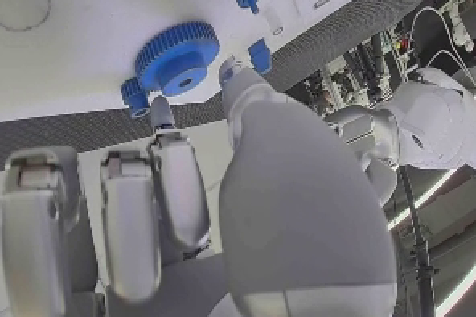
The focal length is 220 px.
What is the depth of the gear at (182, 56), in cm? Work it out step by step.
True size: about 5.7 cm
Opposite edges: (136, 80), (218, 39)
Size in pixels = sqrt((218 - 136)^2 + (80 - 39)^2) = 92 px
Distance from the camera = focal length * true size / size in pixels = 220 * 5.7 / 92 = 13.6 cm
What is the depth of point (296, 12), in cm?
17.5
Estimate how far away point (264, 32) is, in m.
0.193
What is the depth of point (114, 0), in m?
0.082
